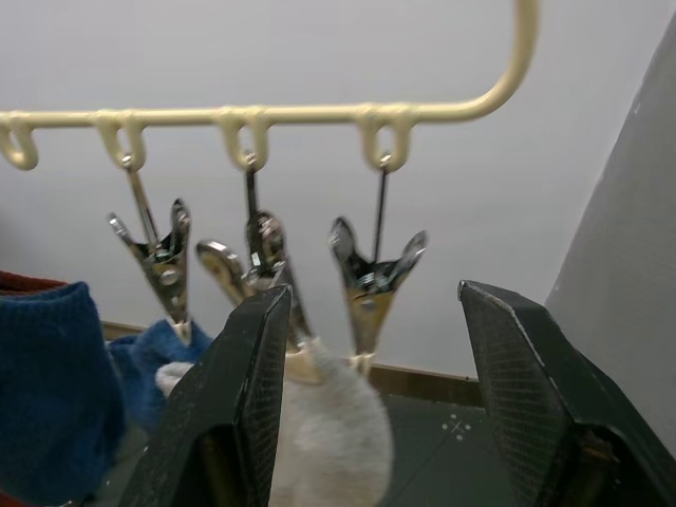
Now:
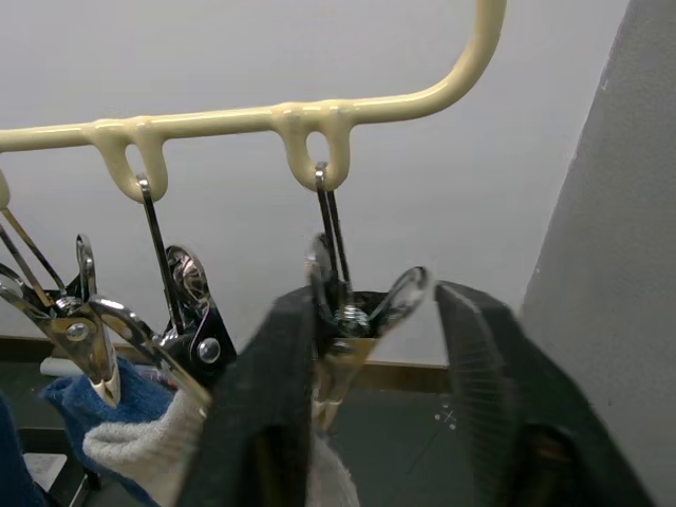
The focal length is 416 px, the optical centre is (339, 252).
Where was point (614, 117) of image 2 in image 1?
[644, 141]
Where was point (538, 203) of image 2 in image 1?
[561, 220]
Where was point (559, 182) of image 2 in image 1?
[584, 201]
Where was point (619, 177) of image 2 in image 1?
[645, 200]
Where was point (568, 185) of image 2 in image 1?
[593, 205]
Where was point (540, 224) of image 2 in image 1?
[561, 242]
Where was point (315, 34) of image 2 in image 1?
[354, 42]
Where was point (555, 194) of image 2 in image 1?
[578, 213]
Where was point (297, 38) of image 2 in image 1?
[336, 45]
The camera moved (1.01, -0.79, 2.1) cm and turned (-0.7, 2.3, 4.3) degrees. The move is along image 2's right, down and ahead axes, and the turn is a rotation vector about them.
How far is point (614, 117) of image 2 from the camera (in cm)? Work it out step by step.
Match in image 1: (644, 141)
Lens distortion: small
With the camera's turn undone = (644, 141) rotated by (0.7, -2.3, -4.3) degrees = (611, 117)
Disparity in x = 611 - 614 = -3 px, too small to triangulate
Depth ≈ 67.9 cm
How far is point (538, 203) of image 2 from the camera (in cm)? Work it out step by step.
Match in image 1: (561, 220)
Lens distortion: small
With the camera's turn undone = (561, 220) rotated by (0.7, -2.3, -4.3) degrees = (537, 200)
Disparity in y = 200 - 203 = -3 px, too small to triangulate
Depth ≈ 82.3 cm
